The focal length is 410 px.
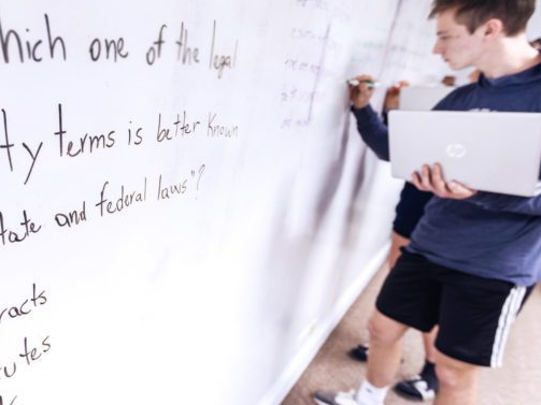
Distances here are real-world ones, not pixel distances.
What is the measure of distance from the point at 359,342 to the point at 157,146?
1.79 m

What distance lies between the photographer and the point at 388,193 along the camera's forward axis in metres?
2.50

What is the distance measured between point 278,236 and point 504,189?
1.75 ft

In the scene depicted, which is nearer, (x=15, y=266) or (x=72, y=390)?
(x=15, y=266)

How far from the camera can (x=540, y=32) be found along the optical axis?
11.0ft

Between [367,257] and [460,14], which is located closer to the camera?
[460,14]

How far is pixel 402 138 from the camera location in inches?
43.3

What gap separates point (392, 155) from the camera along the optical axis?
45.6 inches

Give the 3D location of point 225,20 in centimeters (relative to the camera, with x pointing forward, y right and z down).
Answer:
(63, -7, -27)

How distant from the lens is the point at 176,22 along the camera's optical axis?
53 cm

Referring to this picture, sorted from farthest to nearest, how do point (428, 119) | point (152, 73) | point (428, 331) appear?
point (428, 331) → point (428, 119) → point (152, 73)

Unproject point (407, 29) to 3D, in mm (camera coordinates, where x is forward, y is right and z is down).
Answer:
(1692, 522, -671)

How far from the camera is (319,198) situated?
1.39 meters

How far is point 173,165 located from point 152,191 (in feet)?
0.19

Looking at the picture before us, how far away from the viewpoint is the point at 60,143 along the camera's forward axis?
418mm

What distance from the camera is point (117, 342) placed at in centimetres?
61

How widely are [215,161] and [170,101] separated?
0.57 feet

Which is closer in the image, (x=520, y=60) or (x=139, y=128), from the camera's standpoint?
(x=139, y=128)

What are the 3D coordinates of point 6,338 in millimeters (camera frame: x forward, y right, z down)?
(424, -297, 154)

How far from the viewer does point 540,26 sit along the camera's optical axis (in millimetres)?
3333

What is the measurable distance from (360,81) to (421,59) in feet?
3.09

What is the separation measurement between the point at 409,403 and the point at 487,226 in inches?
38.9

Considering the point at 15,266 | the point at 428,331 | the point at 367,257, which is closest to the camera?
the point at 15,266
